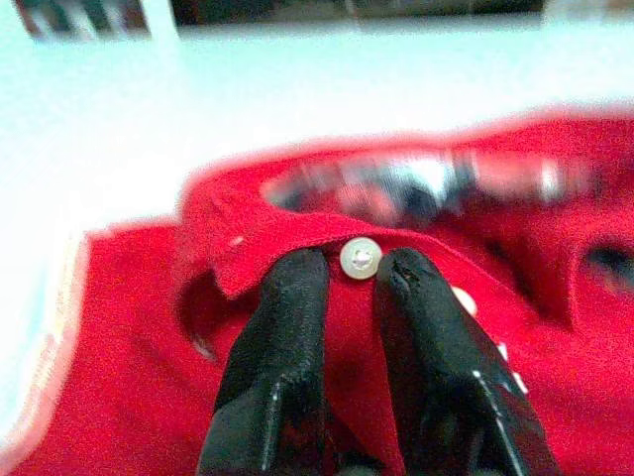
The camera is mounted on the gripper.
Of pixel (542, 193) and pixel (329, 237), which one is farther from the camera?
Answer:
pixel (542, 193)
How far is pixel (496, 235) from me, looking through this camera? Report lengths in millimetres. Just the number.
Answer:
151
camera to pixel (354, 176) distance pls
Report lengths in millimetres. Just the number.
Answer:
145
